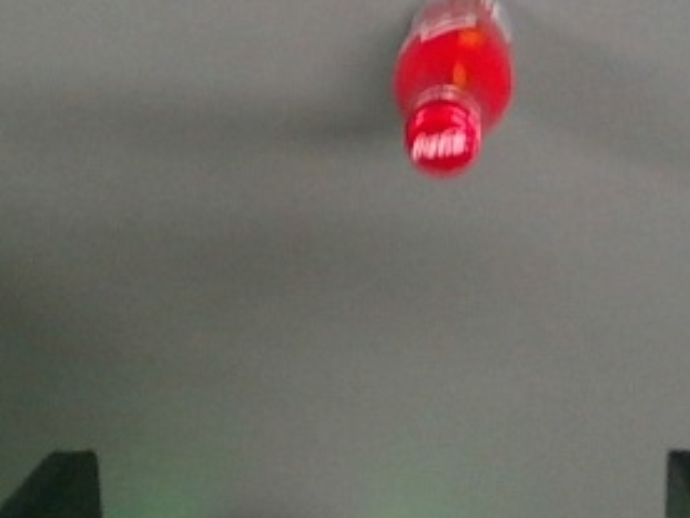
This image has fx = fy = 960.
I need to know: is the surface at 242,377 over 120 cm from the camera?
no
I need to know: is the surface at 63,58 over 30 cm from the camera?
yes
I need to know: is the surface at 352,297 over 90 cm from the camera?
no
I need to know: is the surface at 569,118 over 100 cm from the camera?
no
